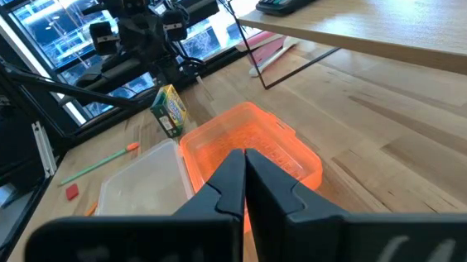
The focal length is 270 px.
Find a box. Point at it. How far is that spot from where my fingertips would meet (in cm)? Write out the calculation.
Where the fingertips would meet: pixel (247, 159), depth: about 10.9 cm
Box: pixel (169, 110), depth: about 51.4 cm
Forward = object depth - fingertip depth = 51.4 - 10.9 = 40.5 cm
Right of the fingertips: about -10.9 cm
Down from the fingertips: about -2.6 cm
Total distance = sqrt(forward^2 + right^2 + down^2) = sqrt(40.5^2 + (-10.9)^2 + (-2.6)^2) = 42.0 cm
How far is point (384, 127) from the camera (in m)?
0.319
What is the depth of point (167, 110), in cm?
51.0
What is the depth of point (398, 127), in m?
0.310
